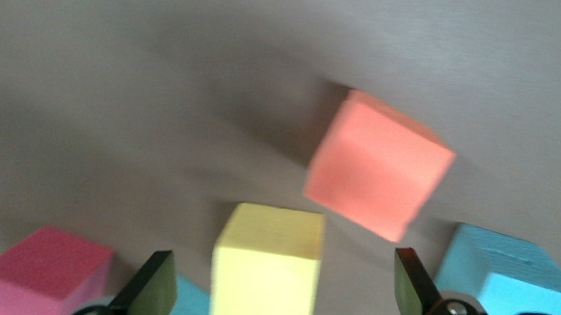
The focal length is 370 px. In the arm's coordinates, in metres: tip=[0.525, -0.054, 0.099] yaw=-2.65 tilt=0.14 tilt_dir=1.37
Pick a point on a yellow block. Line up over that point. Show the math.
Yellow block: at (266, 269)
Spot straight below the gripper: (307, 170)
Gap right in the image ≈ -0.020 m
Gap up in the image ≈ -0.043 m
Image right, in the arm's axes = (cos(yaw), sin(yaw)) = (cos(-2.65), sin(-2.65)) = (-0.882, -0.472)
Image up, in the arm's axes = (-sin(yaw), cos(yaw)) = (0.472, -0.882)
Move = gap right × image right + gap up × image up = -0.020 × (-0.882, -0.472) + (-0.043) × (0.472, -0.882) = (-0.003, 0.047) m
Target = tip + move = (0.525, -0.054) + (-0.003, 0.047) = (0.522, -0.007) m
Length of the move = √((-0.003)² + 0.047²) = 0.047 m
Lined up already (within 0.02 m)? 0.047 ≥ 0.02, so no
